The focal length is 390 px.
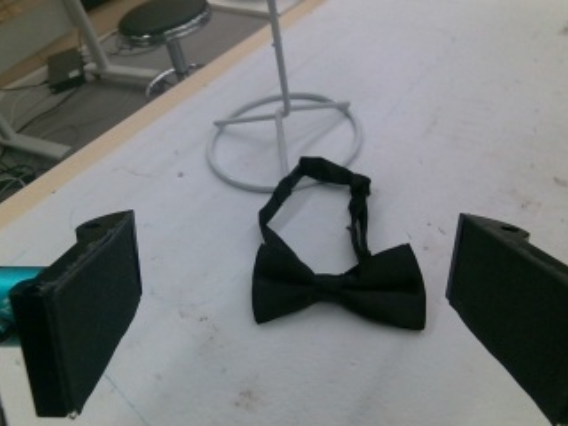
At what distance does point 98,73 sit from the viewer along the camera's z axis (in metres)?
1.891

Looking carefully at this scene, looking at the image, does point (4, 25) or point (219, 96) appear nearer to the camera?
point (219, 96)

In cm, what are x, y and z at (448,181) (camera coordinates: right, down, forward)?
(11.8, -2.3, 28.9)

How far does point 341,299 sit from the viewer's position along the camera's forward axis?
224 mm

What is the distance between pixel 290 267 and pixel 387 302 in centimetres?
5.8

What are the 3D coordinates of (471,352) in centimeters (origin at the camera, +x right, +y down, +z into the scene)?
(9.7, 7.2, 20.7)

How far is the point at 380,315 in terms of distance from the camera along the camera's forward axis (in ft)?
0.715

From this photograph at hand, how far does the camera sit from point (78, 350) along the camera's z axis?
0.063 metres

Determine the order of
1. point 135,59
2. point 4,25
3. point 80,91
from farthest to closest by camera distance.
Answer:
point 135,59, point 80,91, point 4,25

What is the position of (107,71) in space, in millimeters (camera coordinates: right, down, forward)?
(-879, -702, 1848)

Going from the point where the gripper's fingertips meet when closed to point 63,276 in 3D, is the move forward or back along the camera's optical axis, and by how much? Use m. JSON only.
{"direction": "back", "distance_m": 0.054}

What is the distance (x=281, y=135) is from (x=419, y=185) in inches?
4.45

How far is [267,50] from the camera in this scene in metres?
0.467

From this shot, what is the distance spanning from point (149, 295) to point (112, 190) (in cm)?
12.5

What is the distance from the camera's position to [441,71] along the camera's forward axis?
0.386m

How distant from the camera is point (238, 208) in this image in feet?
0.976

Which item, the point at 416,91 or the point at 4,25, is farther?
the point at 4,25

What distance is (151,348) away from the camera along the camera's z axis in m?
0.228

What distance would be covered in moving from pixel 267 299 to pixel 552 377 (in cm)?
17.5

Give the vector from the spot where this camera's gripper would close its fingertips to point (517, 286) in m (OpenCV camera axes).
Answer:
(0.040, 0.006, -0.043)

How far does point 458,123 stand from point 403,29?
18.6cm

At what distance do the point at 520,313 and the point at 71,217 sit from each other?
331 mm

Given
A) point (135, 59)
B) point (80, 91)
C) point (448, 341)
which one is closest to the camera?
point (448, 341)

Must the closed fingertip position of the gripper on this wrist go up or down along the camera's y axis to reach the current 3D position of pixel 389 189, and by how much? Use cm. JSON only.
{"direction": "up", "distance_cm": 2.5}

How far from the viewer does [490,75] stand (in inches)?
14.56

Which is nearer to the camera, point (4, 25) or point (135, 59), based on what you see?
point (4, 25)

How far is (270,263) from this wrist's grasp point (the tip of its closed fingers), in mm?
124
